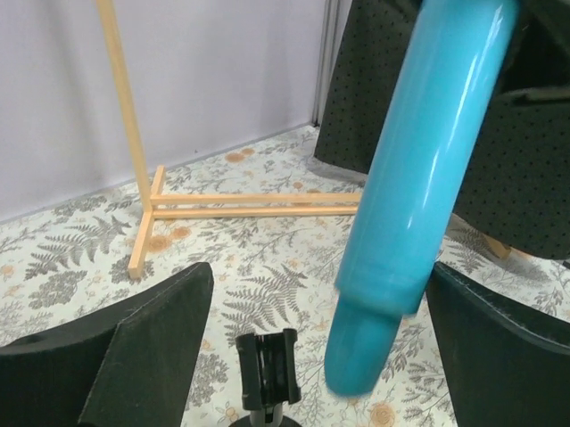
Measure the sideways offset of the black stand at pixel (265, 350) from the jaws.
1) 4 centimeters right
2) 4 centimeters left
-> 2)
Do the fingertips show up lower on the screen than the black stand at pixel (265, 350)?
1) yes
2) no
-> 2)
